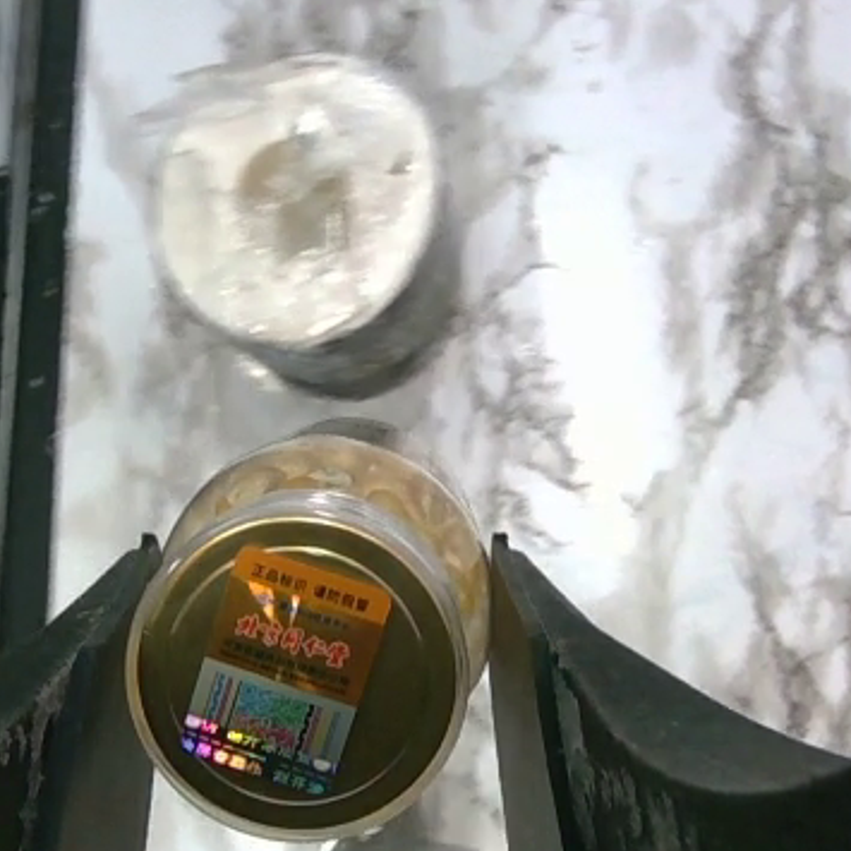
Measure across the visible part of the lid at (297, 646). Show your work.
Actual size ≈ 4.1 cm
Edge pixels: (297, 509), (297, 837)
Size in pixels = 837 - 509 = 328 px
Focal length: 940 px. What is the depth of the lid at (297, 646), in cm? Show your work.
Depth = focal length · actual size / size in pixels = 940 · 4.1 / 328 = 11.7 cm
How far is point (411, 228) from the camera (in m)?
0.296
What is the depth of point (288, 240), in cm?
30.2
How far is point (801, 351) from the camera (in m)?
0.377
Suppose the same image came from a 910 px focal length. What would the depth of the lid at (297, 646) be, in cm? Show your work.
Depth = focal length · actual size / size in pixels = 910 · 4.1 / 328 = 11.4 cm
